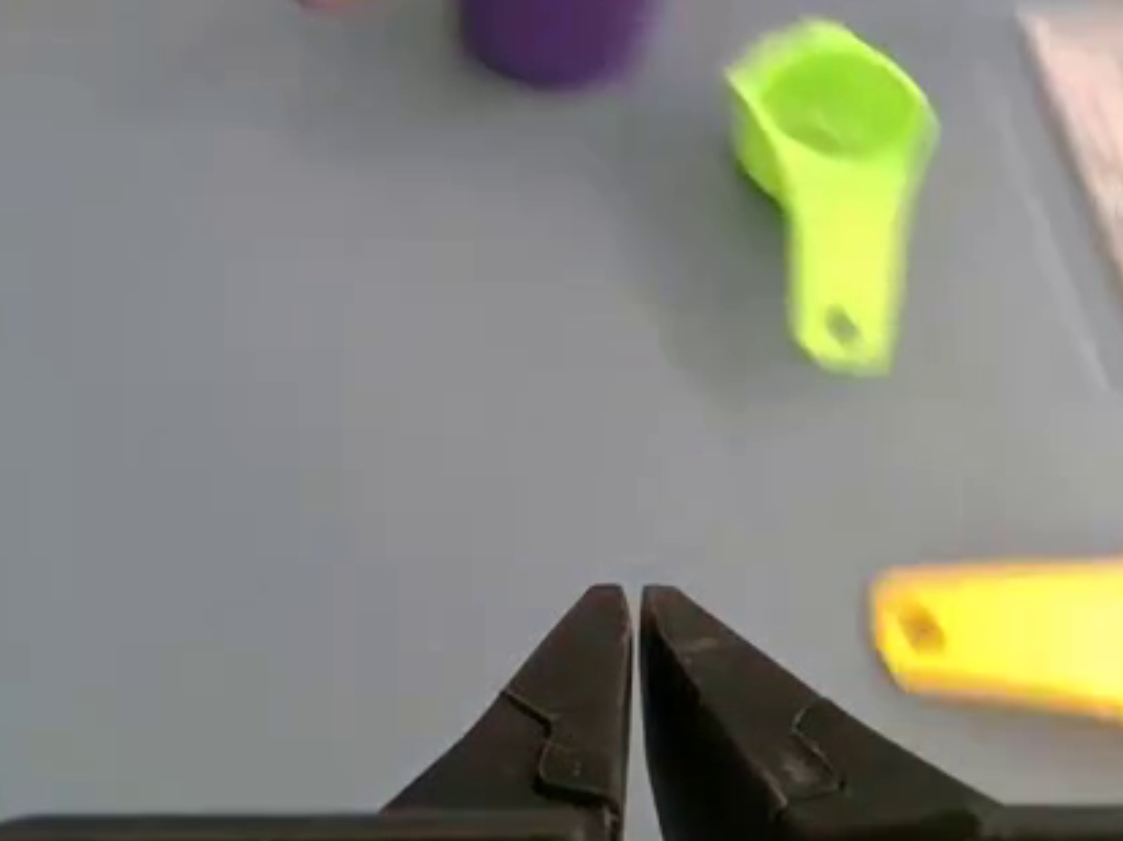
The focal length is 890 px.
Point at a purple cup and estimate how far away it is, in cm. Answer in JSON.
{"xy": [538, 44], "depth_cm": 31.8}
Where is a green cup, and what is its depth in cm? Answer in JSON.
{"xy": [834, 112], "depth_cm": 33.4}
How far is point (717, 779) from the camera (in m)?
0.072
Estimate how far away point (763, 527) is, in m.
0.276
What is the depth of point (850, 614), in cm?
26.5
